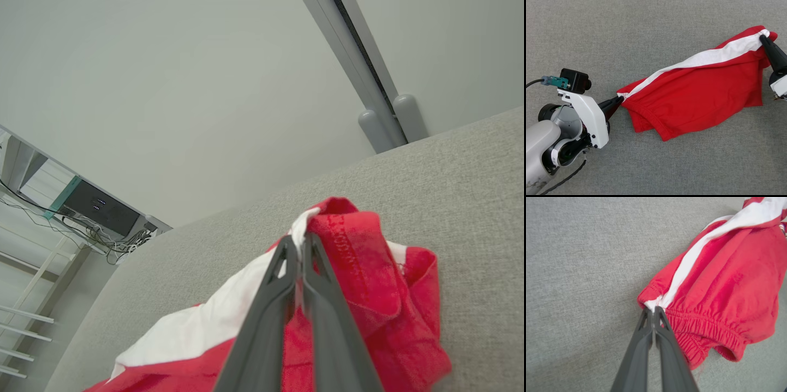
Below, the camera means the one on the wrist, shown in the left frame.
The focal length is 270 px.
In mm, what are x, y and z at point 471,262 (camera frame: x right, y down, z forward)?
(105, 33, 121)

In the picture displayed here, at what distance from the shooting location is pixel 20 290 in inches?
83.08

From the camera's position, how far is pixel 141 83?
0.661m

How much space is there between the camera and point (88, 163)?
0.930 meters

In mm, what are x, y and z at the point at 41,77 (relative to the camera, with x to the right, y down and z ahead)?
(-532, -286, 716)

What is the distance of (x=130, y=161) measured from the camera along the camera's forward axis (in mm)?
886

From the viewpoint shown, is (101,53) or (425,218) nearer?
(425,218)

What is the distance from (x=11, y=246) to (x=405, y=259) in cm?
279.0

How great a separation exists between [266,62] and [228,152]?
27.5 centimetres

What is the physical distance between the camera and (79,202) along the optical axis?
1.748 metres

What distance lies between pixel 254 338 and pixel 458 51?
524mm

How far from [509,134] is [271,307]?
0.654 ft

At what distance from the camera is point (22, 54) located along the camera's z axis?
67.3 cm

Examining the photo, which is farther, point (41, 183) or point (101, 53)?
point (41, 183)

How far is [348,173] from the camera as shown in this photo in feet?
0.844

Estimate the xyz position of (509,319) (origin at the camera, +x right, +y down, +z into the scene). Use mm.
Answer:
(103, 52, 95)

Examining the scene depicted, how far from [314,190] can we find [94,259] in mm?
2441

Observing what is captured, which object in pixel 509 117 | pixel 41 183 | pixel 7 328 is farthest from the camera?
pixel 41 183

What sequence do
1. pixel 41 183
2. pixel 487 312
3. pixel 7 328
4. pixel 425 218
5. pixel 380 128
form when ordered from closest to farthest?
1. pixel 487 312
2. pixel 425 218
3. pixel 380 128
4. pixel 7 328
5. pixel 41 183

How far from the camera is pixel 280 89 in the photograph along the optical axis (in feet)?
1.830

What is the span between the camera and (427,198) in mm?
167

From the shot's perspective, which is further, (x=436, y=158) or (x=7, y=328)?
(x=7, y=328)

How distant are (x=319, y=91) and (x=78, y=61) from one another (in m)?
0.545
